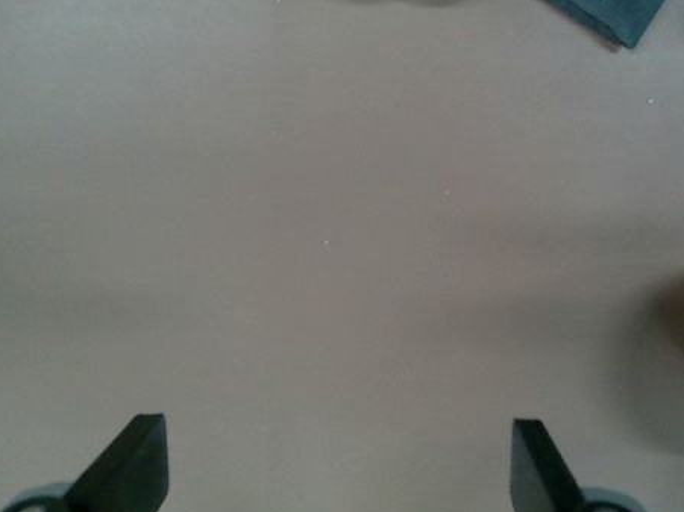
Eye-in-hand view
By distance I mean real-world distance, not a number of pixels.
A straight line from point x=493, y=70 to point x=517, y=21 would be 4.5 centimeters long.
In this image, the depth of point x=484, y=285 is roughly 54.2 centimeters.
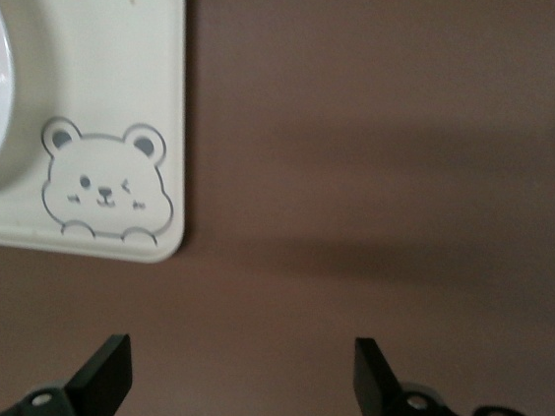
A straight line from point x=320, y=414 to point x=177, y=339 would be 15.5 centimeters long.
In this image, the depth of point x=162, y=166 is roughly 29.9 centimeters.
